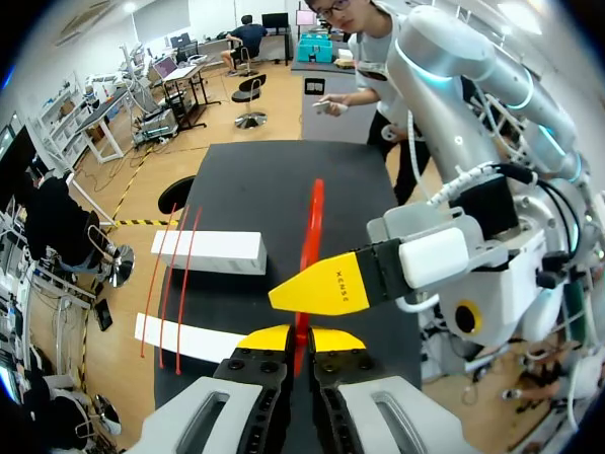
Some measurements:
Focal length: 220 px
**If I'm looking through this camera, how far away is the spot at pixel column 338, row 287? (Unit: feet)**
Depth: 0.3 feet.

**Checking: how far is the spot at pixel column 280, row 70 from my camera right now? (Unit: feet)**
Maybe 10.3 feet.

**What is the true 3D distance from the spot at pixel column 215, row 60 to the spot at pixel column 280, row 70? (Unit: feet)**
My estimate is 5.7 feet.

